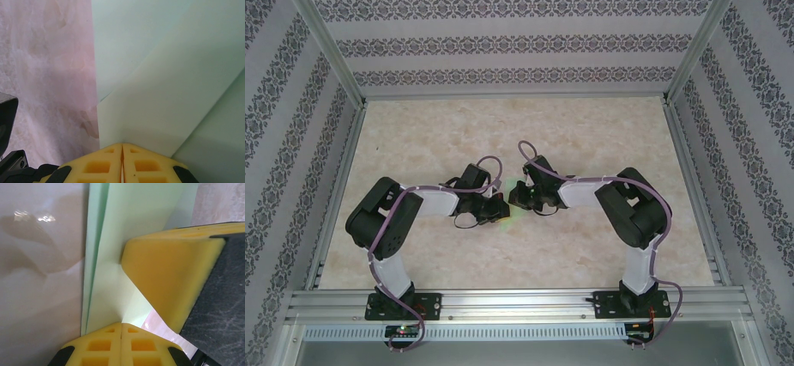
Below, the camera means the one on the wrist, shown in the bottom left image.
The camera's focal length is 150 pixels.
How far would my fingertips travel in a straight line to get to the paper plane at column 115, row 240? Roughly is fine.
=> The gap is 6 centimetres.
